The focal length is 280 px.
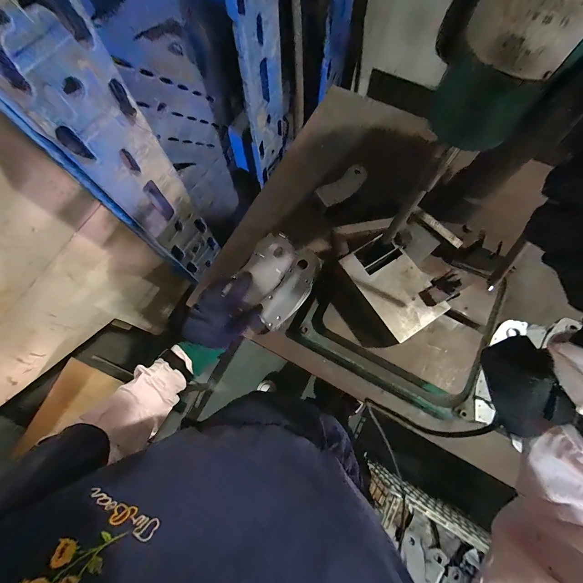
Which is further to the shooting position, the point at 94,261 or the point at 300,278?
the point at 94,261

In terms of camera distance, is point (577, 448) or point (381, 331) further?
point (381, 331)

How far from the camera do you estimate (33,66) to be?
33.6 centimetres

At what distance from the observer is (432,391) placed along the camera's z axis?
1.775ft

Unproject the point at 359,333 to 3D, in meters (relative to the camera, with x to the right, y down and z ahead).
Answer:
(0.140, 0.087, 0.572)

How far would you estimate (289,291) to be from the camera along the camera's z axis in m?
0.57

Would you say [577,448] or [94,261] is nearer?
[577,448]

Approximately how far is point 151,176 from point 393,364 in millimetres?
627

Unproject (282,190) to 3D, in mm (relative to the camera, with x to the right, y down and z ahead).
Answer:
(-23, -261, 711)

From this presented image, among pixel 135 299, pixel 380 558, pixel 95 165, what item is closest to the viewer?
pixel 380 558

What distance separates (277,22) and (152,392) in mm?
813

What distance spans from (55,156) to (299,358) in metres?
0.61

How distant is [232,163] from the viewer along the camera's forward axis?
98.7 cm

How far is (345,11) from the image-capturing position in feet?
2.85

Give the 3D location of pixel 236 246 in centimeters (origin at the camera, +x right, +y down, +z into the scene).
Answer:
(-14.5, -11.9, 72.4)

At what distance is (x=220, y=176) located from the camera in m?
0.96

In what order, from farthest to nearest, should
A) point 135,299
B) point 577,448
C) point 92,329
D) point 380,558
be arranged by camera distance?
1. point 135,299
2. point 92,329
3. point 380,558
4. point 577,448

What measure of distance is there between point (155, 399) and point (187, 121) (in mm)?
686

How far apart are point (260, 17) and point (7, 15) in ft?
1.57

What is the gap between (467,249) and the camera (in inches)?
22.38

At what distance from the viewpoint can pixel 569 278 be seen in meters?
0.16

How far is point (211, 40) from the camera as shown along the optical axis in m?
0.66

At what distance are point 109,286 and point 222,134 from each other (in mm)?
584
